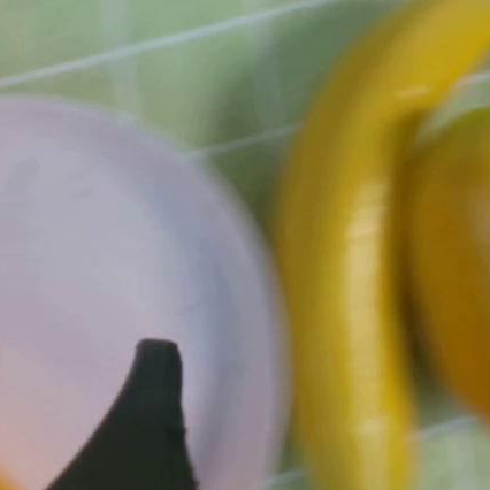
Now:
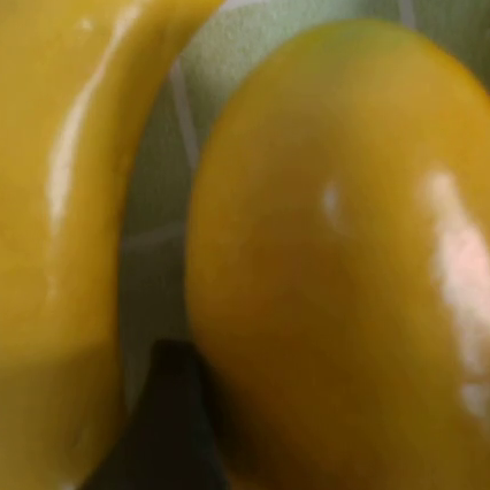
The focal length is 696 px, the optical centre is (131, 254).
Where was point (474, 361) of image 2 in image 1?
out of view
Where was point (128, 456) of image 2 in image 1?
on the gripper
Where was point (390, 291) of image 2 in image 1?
out of view
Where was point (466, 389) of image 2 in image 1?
out of view
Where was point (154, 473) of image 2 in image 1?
on the gripper
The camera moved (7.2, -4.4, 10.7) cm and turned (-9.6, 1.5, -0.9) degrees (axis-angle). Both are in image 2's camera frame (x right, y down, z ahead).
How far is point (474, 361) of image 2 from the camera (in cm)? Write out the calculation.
In image 1: out of view, so can't triangulate
Depth ~ 8.1 cm
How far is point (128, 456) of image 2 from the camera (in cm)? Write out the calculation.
In image 1: it moves with the camera, so can't triangulate
Depth ~ 7.9 cm
